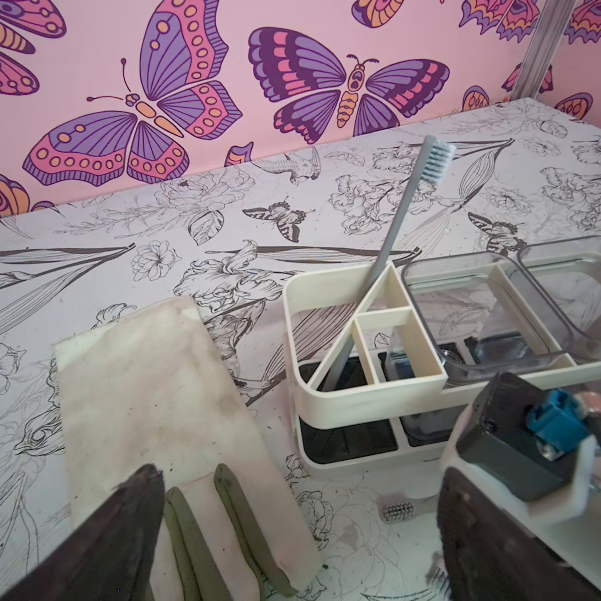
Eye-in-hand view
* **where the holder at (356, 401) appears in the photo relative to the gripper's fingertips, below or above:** above
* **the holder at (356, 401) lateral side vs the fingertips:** right
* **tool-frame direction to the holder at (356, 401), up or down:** down
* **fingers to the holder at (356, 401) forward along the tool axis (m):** 0.058
